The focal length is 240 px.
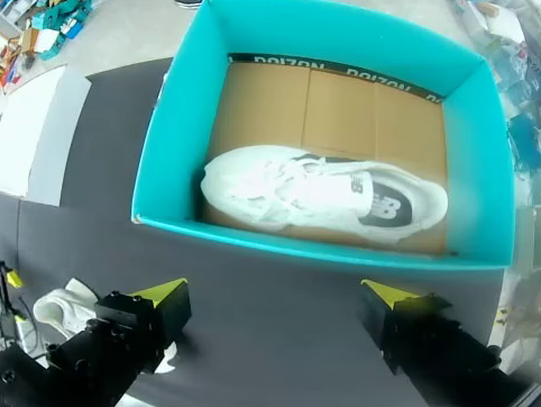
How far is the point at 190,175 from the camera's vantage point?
0.294m

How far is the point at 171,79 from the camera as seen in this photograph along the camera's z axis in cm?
19.9

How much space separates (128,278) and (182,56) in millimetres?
345

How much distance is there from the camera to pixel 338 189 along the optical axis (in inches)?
8.88

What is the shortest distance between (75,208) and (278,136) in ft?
1.381

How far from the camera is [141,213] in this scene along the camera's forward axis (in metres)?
0.194

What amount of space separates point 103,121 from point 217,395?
558mm

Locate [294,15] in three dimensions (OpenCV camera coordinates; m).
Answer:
(0.029, -0.240, 0.232)

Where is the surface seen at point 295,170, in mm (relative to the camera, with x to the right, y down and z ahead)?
(26, -34, 240)

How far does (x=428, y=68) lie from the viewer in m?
0.258

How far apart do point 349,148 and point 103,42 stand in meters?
1.282

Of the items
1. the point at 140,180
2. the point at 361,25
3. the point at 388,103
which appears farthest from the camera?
the point at 388,103

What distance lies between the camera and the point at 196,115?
28.1 centimetres

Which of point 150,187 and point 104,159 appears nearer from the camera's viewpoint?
point 150,187

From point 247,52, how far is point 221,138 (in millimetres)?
151

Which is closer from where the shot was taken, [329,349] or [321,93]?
[329,349]

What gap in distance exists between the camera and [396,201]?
273 mm

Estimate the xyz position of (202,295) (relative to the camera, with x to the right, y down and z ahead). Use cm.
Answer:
(-10.2, 13.7, 32.8)

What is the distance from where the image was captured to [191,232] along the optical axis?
17.8cm

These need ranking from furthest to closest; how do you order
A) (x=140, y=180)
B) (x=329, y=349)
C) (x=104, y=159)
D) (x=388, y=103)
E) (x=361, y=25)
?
(x=104, y=159), (x=388, y=103), (x=329, y=349), (x=361, y=25), (x=140, y=180)

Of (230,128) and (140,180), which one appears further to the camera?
(230,128)

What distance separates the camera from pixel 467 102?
25.1 cm

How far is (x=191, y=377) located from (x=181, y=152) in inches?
14.40
